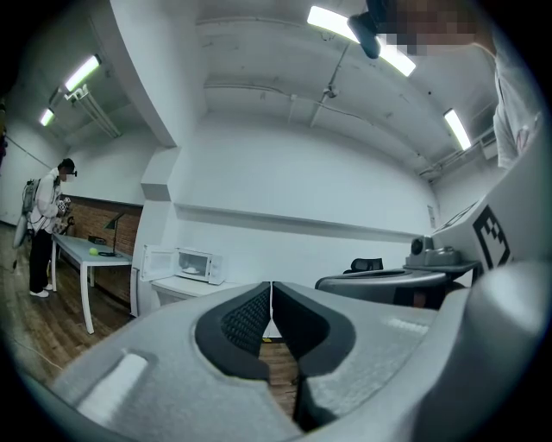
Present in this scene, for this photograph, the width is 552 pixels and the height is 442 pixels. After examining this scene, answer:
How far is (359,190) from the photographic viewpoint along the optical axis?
1673mm

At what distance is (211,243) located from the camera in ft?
4.55

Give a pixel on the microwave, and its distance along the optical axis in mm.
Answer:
(196, 265), 1207 mm

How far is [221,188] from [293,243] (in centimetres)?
104.5

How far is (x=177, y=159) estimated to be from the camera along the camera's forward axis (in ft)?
4.00

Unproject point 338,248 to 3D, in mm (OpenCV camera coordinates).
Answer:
(839, 380, 1572)

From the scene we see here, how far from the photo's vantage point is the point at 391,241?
1723 mm

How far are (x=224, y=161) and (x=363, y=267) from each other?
202.4 cm

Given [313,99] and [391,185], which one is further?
[391,185]

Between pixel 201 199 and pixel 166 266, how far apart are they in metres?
0.77

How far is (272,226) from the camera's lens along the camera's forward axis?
60.11 inches

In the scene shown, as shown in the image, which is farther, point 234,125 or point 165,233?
point 234,125

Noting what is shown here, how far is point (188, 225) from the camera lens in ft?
4.58

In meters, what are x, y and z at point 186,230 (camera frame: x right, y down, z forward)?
(-1.035, 0.131, 1.379)

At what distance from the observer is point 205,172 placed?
1.42 m

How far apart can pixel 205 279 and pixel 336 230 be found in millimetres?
1599

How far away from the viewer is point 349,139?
1960 millimetres

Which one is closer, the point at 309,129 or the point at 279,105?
the point at 279,105
